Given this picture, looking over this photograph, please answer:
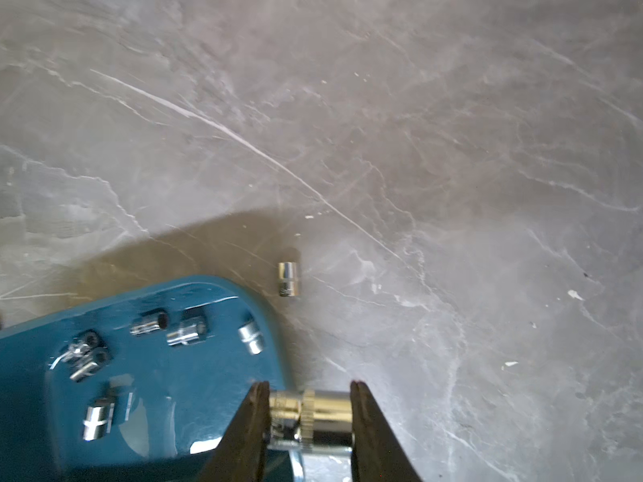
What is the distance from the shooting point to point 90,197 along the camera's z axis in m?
0.250

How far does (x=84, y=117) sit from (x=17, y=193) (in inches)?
3.98

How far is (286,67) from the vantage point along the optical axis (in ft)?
0.828

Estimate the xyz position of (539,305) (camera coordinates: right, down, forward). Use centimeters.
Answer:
(16.6, 4.6, 22.2)

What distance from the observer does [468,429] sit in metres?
0.215

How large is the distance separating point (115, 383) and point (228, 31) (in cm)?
32.6

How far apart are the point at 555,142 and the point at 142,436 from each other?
1.361 feet

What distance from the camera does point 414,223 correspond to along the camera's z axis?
0.761ft

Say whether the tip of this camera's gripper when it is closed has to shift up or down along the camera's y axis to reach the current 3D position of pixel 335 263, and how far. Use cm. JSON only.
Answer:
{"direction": "up", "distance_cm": 3.3}

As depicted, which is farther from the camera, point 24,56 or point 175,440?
point 24,56

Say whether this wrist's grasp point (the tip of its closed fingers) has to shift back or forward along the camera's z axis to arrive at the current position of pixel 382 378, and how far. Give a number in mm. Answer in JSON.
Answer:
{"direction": "forward", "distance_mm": 126}

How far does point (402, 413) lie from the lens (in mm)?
218

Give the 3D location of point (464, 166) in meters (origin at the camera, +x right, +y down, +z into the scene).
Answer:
(0.117, -0.057, 0.235)

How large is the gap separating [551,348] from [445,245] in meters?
0.103

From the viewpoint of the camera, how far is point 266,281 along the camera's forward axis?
23.3 cm

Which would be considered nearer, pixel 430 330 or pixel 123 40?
pixel 430 330

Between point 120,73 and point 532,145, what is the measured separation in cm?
38.7

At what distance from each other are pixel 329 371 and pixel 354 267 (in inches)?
3.24

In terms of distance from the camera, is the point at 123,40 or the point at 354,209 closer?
the point at 354,209

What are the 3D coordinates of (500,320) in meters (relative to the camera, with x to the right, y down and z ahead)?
(0.138, 0.057, 0.222)

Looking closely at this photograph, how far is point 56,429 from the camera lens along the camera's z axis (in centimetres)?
22.3

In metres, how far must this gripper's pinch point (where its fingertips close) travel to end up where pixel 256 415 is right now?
0.022

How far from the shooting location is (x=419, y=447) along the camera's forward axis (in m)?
0.216

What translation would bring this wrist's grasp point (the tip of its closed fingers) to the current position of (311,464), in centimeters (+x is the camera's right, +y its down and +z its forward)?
(-0.2, 11.7, 12.3)

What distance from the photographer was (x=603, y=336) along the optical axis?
0.218m
